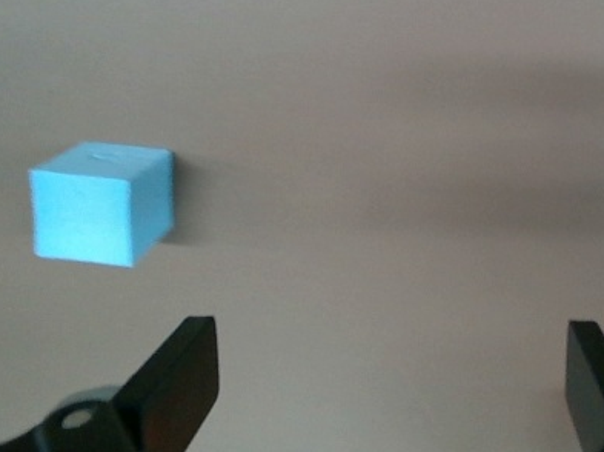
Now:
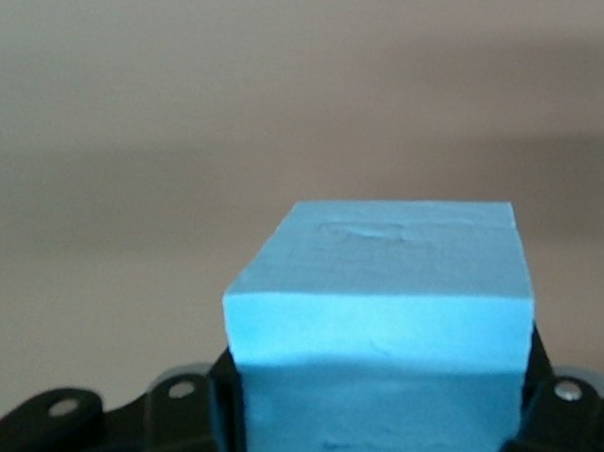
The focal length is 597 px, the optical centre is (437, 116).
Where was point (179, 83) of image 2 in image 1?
[282, 32]
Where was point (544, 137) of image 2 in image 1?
[600, 104]
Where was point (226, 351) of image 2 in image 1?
on the gripper
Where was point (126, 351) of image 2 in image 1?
[208, 271]
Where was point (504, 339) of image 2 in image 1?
moved
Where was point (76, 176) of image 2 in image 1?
[182, 108]
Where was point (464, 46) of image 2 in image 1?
[537, 17]
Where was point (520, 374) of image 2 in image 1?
on the gripper
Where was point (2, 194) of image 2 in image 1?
[116, 120]
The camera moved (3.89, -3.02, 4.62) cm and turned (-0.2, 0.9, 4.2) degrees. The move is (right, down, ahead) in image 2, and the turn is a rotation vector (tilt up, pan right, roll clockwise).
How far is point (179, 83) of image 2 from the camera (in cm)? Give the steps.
In image 1: (282, 32)
Lens distortion: small
Corrected for the turn = (282, 32) rotated by (0.2, -0.9, -4.2) degrees = (266, 41)
Disparity in x = 266 - 179 = 87 px
Pixels from centre = 266 - 437 = -171 px
Depth = (focal length * move right - pixels from centre * move ahead) / disparity = (597 * 3.89 - (-171) * 4.62) / 87 = (2322.33 - (-790.02)) / 87 = 3112.35 / 87 = 35.8 cm
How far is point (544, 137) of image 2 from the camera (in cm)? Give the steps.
In image 1: (600, 104)
Lens distortion: small
Corrected for the turn = (600, 104) rotated by (0.2, -0.9, -4.2) degrees = (589, 90)
Disparity in y = 90 - 137 = -47 px
Pixels from centre = 90 - 116 = -26 px
Depth = (focal length * move down - pixels from centre * move ahead) / disparity = (597 * (-3.02) - (-26) * 4.62) / (-47) = (-1802.94 - (-120.12)) / (-47) = -1682.82 / (-47) = 35.8 cm
